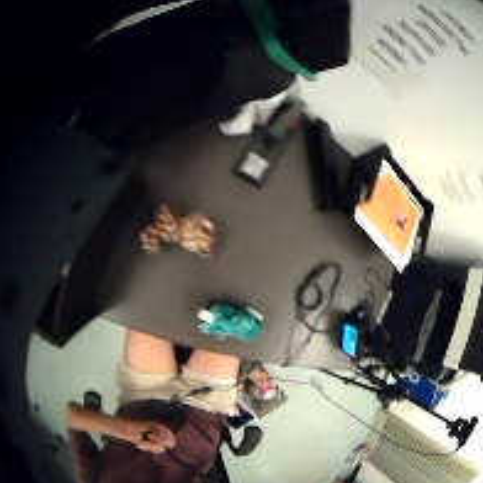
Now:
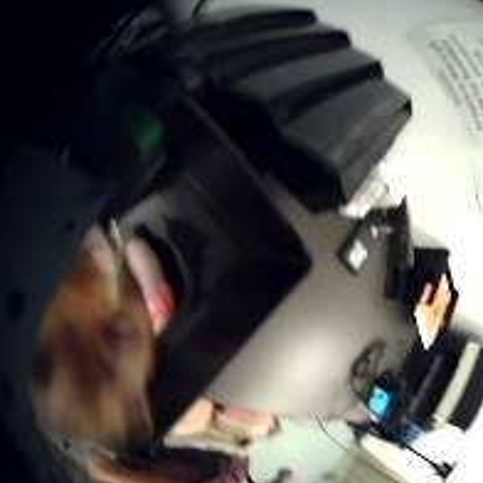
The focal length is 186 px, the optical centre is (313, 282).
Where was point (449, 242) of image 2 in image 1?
[382, 138]
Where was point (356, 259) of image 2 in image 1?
[254, 170]
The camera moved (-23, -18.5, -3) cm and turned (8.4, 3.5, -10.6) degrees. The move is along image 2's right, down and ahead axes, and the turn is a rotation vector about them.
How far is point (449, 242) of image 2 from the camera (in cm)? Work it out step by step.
Match in image 1: (382, 138)
Lens distortion: too large to triangulate
Estimated depth: about 55.8 cm
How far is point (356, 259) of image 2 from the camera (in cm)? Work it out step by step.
Match in image 1: (254, 170)
Lens distortion: too large to triangulate
Estimated depth: about 46.2 cm
